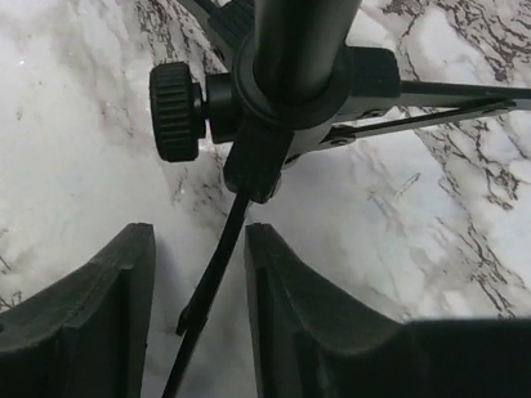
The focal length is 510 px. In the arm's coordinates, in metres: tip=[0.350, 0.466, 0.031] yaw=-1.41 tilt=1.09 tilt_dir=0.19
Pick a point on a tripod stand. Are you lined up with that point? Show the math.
Tripod stand: pixel (293, 89)
Going straight down, the gripper lands at: (203, 238)
Gap right in the picture ~ 0.022 m
Gap up in the picture ~ 0.018 m
Picture right, in the arm's axes = (cos(yaw), sin(yaw)) = (cos(-1.41), sin(-1.41)) = (0.160, -0.987)
Picture up, in the arm's axes = (-sin(yaw), cos(yaw)) = (0.987, 0.160)
Move = gap right * picture right + gap up * picture up = 0.022 * (0.160, -0.987) + 0.018 * (0.987, 0.160) = (0.021, -0.019) m
Goal = tip + move = (0.350, 0.466) + (0.021, -0.019) = (0.371, 0.447) m
Length of the move = sqrt(0.021**2 + (-0.019)**2) = 0.028 m
Lined up (within 0.02 m)? 0.028 >= 0.02, so no
